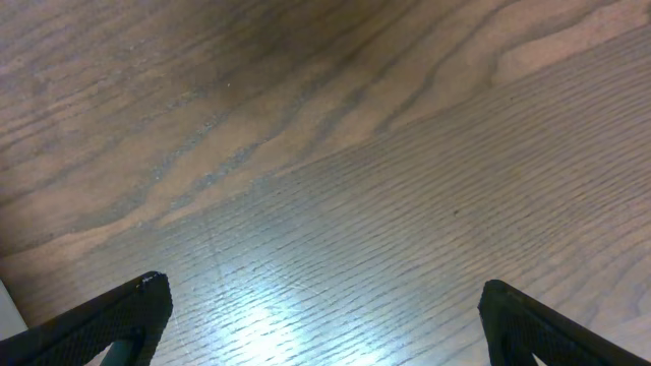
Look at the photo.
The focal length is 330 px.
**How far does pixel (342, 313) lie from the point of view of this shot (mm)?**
About 211 millimeters.

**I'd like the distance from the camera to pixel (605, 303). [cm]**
Approximately 21.8 centimeters.

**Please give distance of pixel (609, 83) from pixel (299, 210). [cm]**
roughly 20.7 centimeters

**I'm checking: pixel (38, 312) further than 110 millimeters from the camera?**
yes

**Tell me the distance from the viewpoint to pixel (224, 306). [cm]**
I'd estimate 20.7 centimeters.

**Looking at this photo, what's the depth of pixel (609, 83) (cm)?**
Its depth is about 20.2 centimeters.

